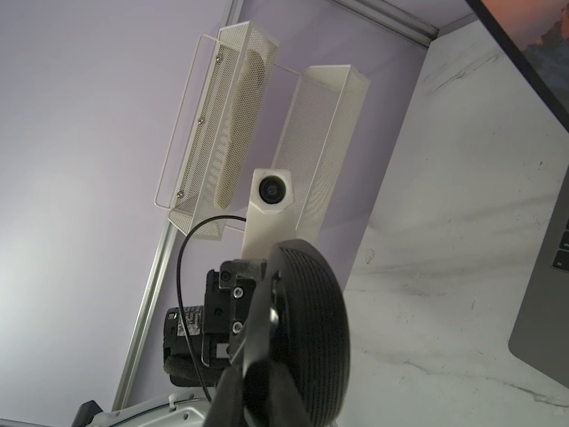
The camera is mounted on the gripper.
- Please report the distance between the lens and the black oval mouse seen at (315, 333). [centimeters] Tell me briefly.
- Roughly 10.0 cm.
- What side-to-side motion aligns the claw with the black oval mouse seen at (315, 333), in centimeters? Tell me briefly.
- About 1.9 cm to the right, I think.
